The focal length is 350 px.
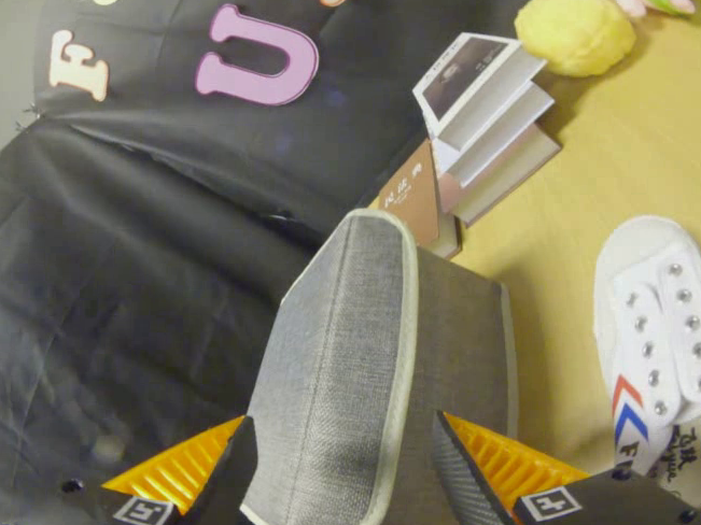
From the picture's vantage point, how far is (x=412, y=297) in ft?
0.66

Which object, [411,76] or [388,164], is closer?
[411,76]

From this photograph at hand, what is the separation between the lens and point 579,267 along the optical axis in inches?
10.40

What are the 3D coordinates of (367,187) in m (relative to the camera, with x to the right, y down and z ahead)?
(0.051, -0.256, 1.031)

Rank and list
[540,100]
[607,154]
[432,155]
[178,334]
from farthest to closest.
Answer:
1. [178,334]
2. [432,155]
3. [540,100]
4. [607,154]

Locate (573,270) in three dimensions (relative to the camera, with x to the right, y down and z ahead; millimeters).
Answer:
(198, 5, 269)

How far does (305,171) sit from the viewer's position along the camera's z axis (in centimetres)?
101.7

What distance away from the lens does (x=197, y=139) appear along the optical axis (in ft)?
3.17

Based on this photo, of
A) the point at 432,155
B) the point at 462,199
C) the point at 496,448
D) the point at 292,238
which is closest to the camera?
the point at 496,448

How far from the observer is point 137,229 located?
92.2 centimetres

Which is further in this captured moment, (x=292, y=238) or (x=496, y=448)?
(x=292, y=238)

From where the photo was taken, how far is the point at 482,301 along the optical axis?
299 millimetres

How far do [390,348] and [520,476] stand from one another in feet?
0.35

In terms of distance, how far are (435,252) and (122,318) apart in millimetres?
807

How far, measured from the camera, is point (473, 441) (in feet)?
0.37

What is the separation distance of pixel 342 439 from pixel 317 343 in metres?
0.07

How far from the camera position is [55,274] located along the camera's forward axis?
73.7cm

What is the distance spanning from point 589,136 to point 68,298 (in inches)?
44.77

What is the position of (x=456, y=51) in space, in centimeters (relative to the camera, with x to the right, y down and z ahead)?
(17.8, -41.5, 47.7)

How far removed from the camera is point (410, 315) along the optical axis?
0.19 m

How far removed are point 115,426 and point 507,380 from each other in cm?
86.2

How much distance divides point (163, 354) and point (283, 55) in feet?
3.01

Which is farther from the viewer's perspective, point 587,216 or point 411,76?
point 411,76
